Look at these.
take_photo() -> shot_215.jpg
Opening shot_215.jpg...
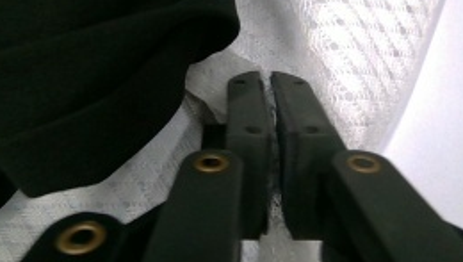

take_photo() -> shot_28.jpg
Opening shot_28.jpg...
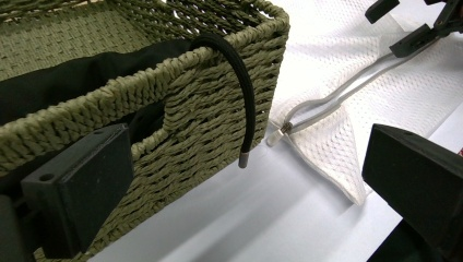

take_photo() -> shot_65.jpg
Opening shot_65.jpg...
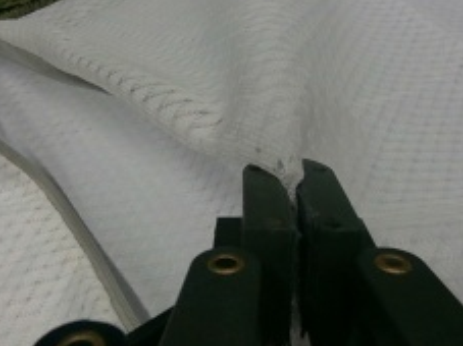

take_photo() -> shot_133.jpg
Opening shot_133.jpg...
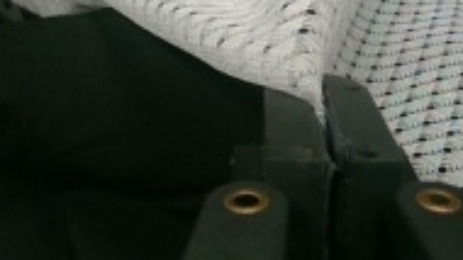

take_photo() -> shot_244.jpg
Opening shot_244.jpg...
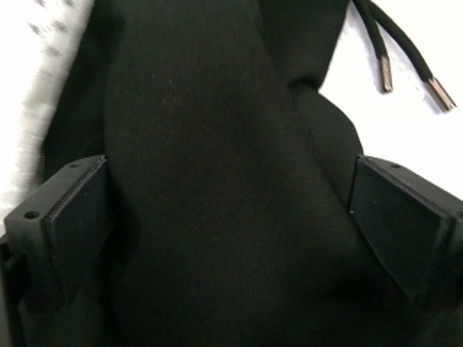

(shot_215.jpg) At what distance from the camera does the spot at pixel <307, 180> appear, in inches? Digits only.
3.0
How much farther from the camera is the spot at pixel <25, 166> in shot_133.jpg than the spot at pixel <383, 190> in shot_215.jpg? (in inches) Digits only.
5.4
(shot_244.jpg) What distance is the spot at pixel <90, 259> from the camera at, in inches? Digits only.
3.4
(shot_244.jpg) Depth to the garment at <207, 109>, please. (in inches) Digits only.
3.8
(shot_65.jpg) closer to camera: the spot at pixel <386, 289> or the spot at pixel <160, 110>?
spot at pixel <386, 289>
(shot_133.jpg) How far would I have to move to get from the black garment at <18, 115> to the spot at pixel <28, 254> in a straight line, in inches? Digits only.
2.0
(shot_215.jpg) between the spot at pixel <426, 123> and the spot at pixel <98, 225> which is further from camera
spot at pixel <426, 123>
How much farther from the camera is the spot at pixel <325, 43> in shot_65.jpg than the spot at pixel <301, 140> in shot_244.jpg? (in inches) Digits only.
5.4
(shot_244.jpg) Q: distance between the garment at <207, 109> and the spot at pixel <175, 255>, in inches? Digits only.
1.8
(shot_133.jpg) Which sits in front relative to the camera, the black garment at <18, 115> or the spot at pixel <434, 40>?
black garment at <18, 115>
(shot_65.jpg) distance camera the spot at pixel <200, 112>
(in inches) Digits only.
6.5
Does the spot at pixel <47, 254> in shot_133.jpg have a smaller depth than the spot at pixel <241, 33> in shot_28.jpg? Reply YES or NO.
NO
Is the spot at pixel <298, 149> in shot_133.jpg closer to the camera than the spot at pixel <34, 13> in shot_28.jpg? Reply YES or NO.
YES
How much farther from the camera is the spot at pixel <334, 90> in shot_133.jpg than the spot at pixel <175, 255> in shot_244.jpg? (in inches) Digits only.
1.0
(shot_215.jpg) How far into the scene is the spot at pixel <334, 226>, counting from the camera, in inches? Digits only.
2.9
